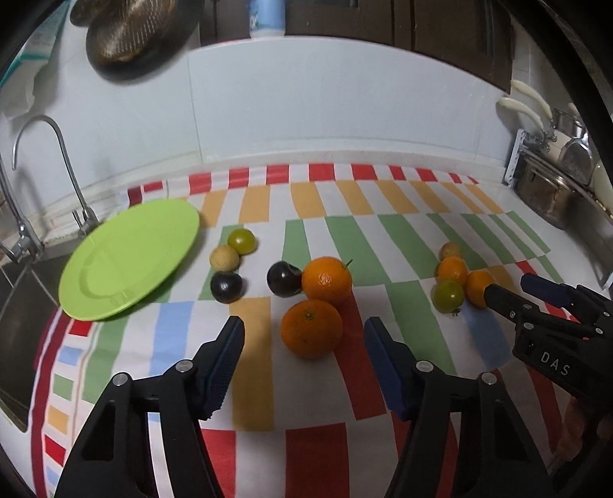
What depth does the camera see the point at (435, 371) at? Tell me briefly.
Answer: 6.9 cm.
How far does the camera sit from the point at (483, 177)? Tell me briefly.
Answer: Maybe 42.3 cm.
Seen from the camera, which is farther off, the point at (301, 160) or the point at (138, 254)? Tell me briefly.
Answer: The point at (301, 160) is the more distant one.
